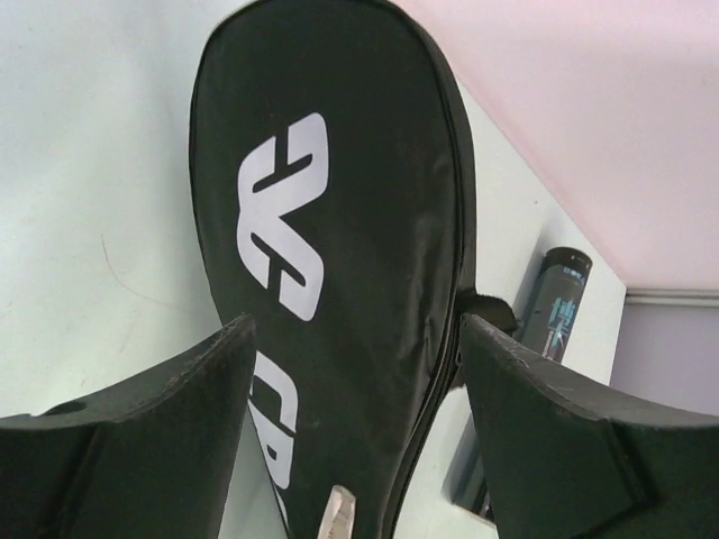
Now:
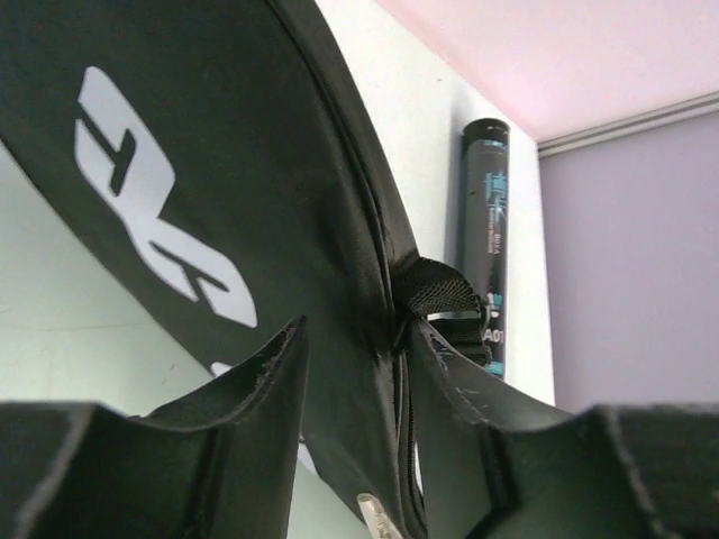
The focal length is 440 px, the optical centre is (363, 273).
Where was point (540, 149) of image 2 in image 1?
[631, 295]
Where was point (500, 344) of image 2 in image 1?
hidden
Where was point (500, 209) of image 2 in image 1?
[560, 335]
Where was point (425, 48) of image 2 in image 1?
[530, 172]
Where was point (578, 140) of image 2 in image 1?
[672, 297]
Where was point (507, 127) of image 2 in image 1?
[590, 262]
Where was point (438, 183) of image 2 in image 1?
[507, 292]
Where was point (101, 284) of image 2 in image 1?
[192, 277]
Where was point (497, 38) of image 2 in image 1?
[601, 180]
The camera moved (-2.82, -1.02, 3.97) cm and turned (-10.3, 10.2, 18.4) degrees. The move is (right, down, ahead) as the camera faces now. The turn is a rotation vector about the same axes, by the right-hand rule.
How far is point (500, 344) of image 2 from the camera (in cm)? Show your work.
In image 1: hidden, so can't triangulate
Estimated depth ≈ 53.9 cm
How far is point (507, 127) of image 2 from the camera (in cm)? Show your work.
In image 1: (590, 262)
Lens distortion: small
With the camera's turn undone = (590, 262) rotated by (10.3, -10.2, -18.4) degrees = (479, 129)
Parallax in x = 479 - 507 = -28 px
Pixels from centre = 479 - 363 = 116 px
Depth = (focal length * move right - pixels from centre * move ahead) / parallax = (440 * (-2.82) - 116 * 3.97) / (-28) = (-1240.8 - 460.52) / (-28) = -1701.32 / (-28) = 60.8 cm
